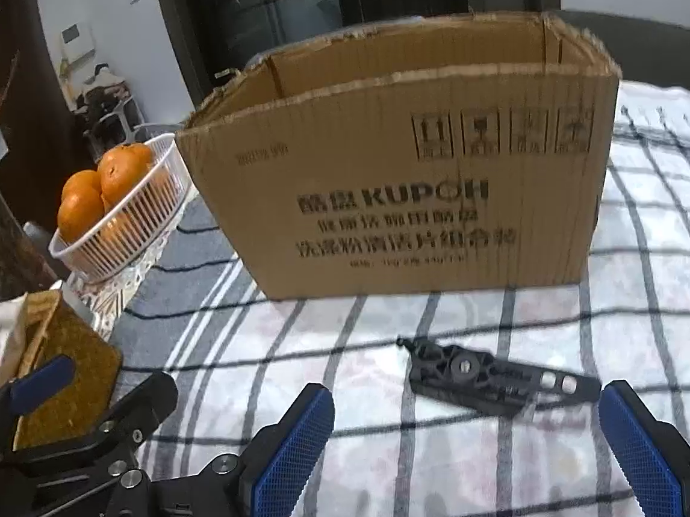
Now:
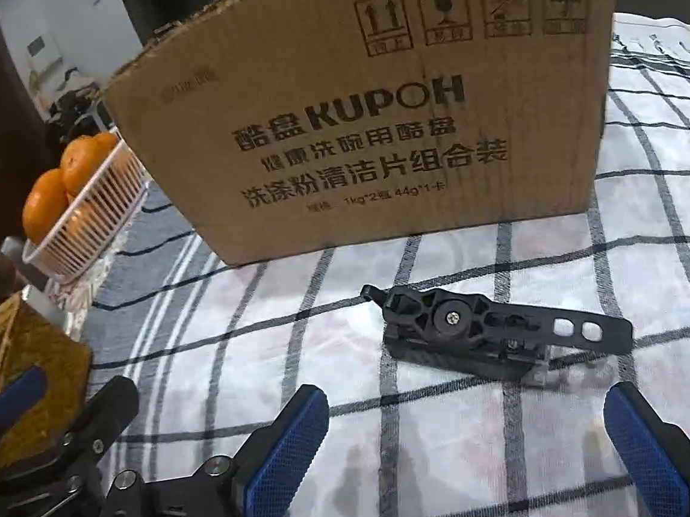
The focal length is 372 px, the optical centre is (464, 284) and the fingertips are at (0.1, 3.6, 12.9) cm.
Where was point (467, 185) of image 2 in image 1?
[482, 260]
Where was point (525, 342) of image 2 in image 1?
[519, 389]
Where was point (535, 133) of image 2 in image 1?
[540, 226]
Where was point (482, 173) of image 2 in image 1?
[495, 252]
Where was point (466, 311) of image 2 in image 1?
[476, 362]
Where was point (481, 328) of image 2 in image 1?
[486, 376]
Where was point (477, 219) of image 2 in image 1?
[487, 285]
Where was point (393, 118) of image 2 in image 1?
[431, 205]
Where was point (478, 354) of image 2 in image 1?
[482, 395]
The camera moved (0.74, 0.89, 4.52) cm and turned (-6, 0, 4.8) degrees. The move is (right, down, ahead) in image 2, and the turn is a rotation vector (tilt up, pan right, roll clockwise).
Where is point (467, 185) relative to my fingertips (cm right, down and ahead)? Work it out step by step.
Same point in image 1: (482, 260)
Lens distortion: small
Without the rotation = (482, 260) rotated by (6, 0, -4.8) degrees = (478, 219)
Parallax in y = 219 − 185 = 34 px
Pixels from centre = 219 − 284 = -65 px
Depth = (focal length × move down − pixels from centre × move ahead) ÷ parallax = (372 × 0.89 − (-65) × 4.52) ÷ 34 = (331.08 − (-293.8)) ÷ 34 = 624.88 ÷ 34 = 18.4 cm
Right of the camera = (x − centre x) × depth ÷ focal length = (467 − 464) × 18.4 ÷ 372 = 0.1 cm
Down from the camera = (y − centre y) × depth ÷ focal length = (185 − 284) × 18.4 ÷ 372 = -4.9 cm
Offset = (right, down, depth) − fingertips = (0.1, -4.9, 18.4) − (0.1, 3.6, 12.9) = (0.0, -8.5, 5.5) cm
Would the fingertips close on that exact spot? no
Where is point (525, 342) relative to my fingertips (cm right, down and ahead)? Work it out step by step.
Same point in image 1: (519, 389)
Lens distortion: small
Without the rotation = (519, 389) rotated by (6, 0, -4.8) degrees = (525, 343)
Parallax in y = 343 − 342 = 1 px, too small to triangulate
Depth by eye ≈ 13.5 cm
Right of the camera = (x − centre x) × depth ÷ focal length = (525 − 464) × 13.5 ÷ 372 = 2.2 cm
Down from the camera = (y − centre y) × depth ÷ focal length = (342 − 284) × 13.5 ÷ 372 = 2.1 cm
Offset = (right, down, depth) − fingertips = (2.2, 2.1, 13.5) − (0.1, 3.6, 12.9) = (2.1, -1.5, 0.6) cm
Would the fingertips close on that exact spot? maybe
